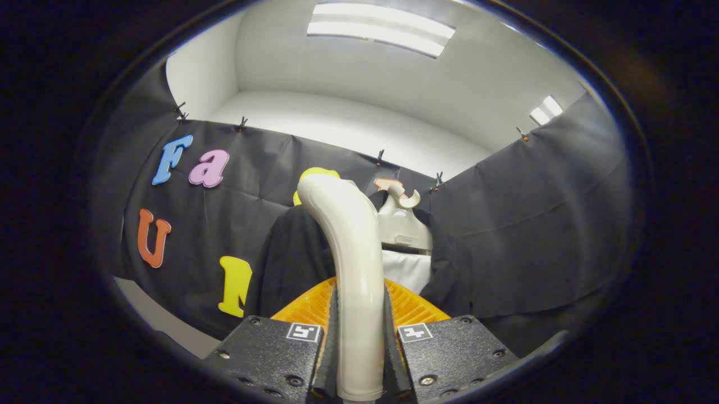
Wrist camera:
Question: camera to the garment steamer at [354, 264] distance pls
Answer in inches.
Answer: Roughly 4.2 inches.

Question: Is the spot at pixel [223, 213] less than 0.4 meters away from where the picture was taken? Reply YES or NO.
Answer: NO.

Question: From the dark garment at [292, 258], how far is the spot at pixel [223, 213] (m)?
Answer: Best guess: 0.587 meters.

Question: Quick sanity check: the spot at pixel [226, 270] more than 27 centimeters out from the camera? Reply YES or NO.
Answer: YES.

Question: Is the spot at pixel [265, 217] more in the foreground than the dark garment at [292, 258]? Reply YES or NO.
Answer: NO.

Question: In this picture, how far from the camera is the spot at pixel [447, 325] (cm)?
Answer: Roughly 5.7 centimeters.

